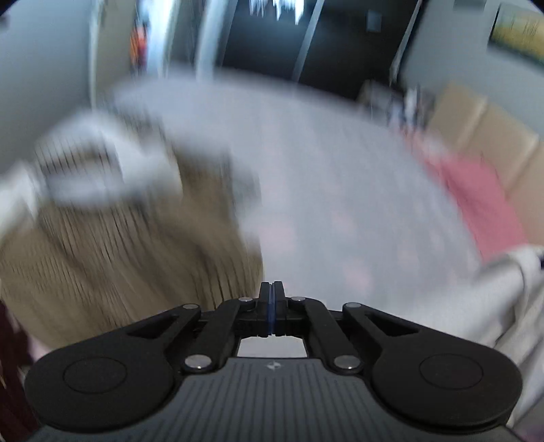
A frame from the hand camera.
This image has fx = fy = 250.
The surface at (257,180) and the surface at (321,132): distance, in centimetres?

The distance of the surface at (257,180) from the surface at (321,132) is about 53.6 cm.

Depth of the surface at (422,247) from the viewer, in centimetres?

From where the picture was taken, the surface at (422,247) is about 63.3 cm away.

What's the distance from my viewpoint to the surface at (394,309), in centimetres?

The estimated depth of the surface at (394,309) from the camera is 45.1 cm.

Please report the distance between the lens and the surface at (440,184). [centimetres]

Along the camera's viewing axis, the surface at (440,184) is 103.9 cm out.

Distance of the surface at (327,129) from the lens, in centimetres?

The surface at (327,129) is at a depth of 103.4 cm.

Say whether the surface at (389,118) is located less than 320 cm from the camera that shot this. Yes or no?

yes

